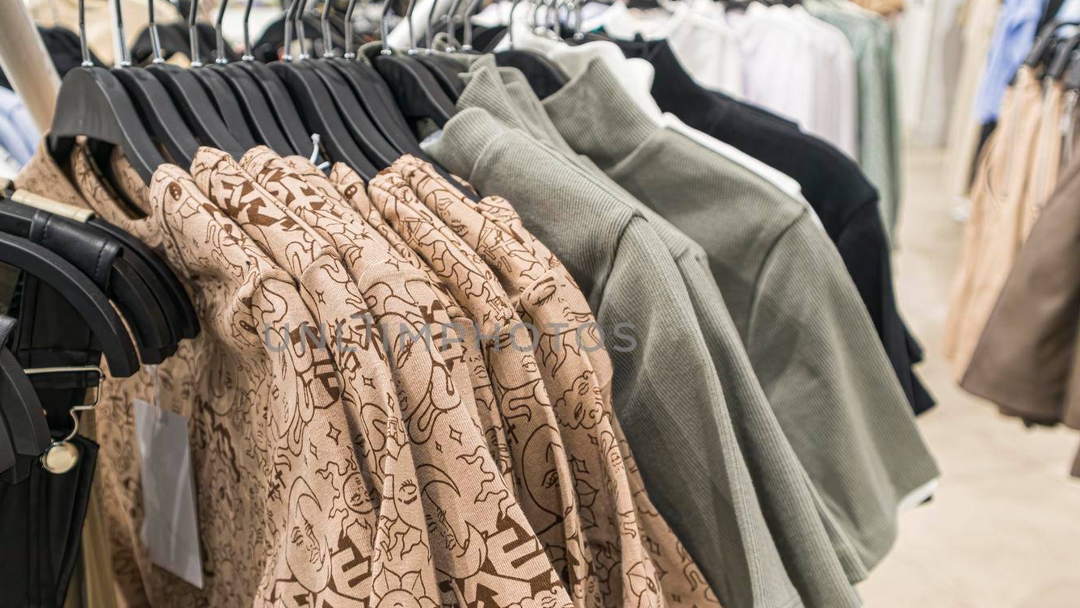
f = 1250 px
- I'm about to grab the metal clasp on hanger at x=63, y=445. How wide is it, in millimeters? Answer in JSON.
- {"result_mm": 36}
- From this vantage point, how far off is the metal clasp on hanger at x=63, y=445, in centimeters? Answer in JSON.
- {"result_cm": 64.1}
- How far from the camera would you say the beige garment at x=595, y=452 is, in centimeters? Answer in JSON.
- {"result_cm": 64.7}
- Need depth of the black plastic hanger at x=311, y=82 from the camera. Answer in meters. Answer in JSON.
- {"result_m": 0.758}
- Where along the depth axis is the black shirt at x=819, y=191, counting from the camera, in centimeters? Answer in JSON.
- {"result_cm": 90.2}
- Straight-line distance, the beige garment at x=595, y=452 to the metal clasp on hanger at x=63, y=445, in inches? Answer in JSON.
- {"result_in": 10.7}
